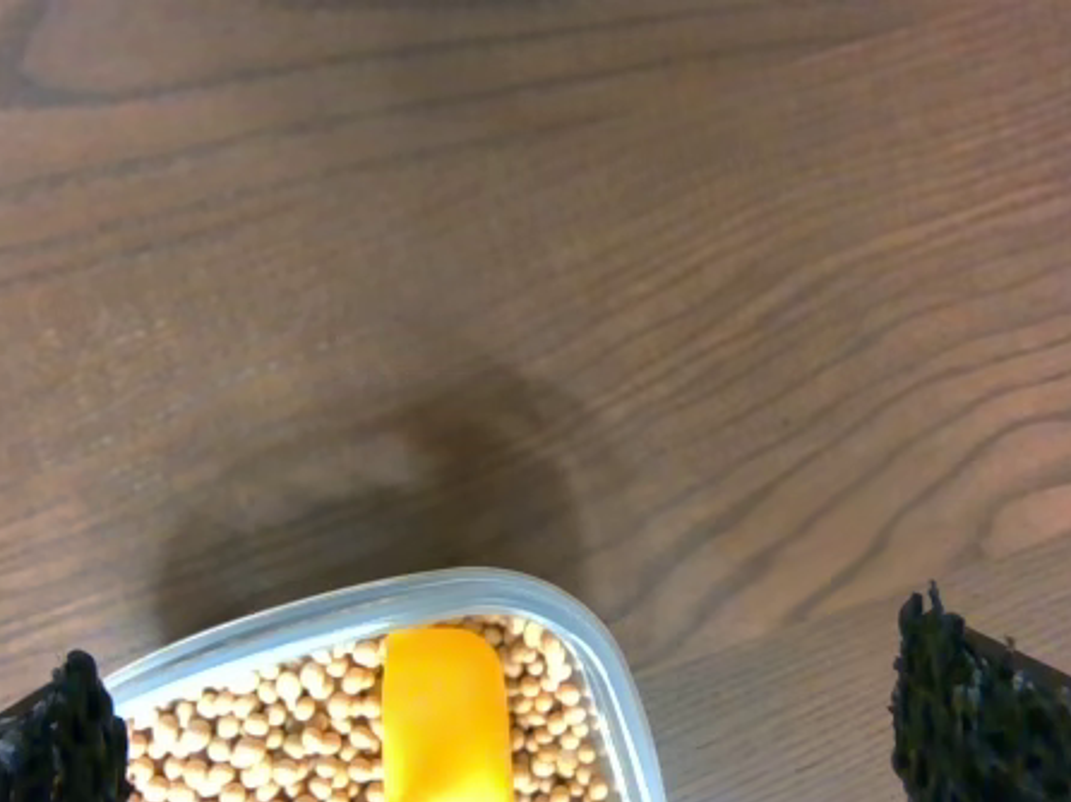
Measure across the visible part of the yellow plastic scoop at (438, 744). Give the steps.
True size ≈ 3.2 cm
Edges: (383, 746), (511, 743)
Size in pixels = sqrt((511 - 383)^2 + (746 - 743)^2) = 128 px
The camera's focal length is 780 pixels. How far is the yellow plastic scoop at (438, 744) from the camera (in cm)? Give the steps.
Depth = focal length * true size / size in pixels = 780 * 3.2 / 128 = 19.5 cm
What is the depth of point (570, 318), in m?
0.277
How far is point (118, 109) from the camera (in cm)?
26.0
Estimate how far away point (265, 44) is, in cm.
26.4
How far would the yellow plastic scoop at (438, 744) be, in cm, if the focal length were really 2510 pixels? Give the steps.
Depth = focal length * true size / size in pixels = 2510 * 3.2 / 128 = 62.8 cm
